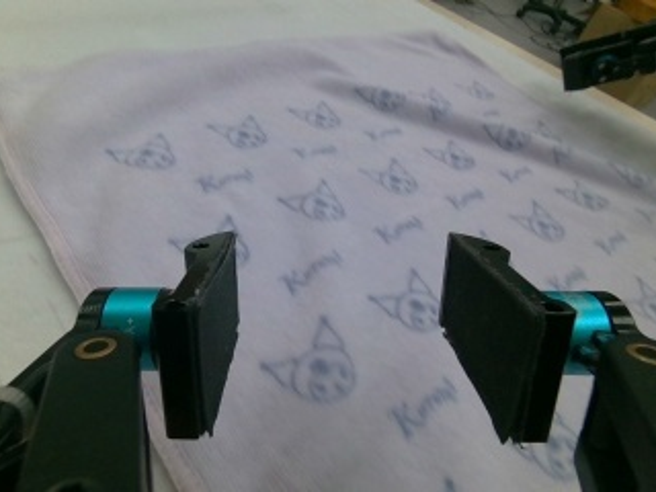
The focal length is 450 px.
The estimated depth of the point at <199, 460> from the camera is 11.7 centimetres.
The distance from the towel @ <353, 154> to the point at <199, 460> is 17.1 centimetres.
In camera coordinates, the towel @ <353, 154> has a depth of 24.1 centimetres.
